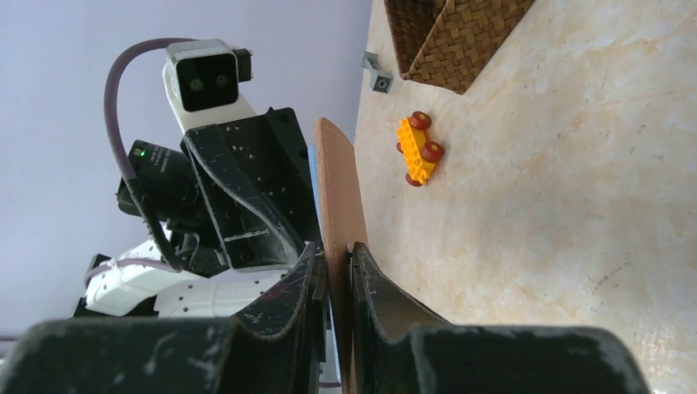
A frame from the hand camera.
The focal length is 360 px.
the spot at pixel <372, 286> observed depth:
96 mm
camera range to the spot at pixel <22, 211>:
694 mm
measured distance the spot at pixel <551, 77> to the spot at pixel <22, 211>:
917 mm
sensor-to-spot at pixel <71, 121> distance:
706 mm
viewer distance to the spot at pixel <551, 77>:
299 mm
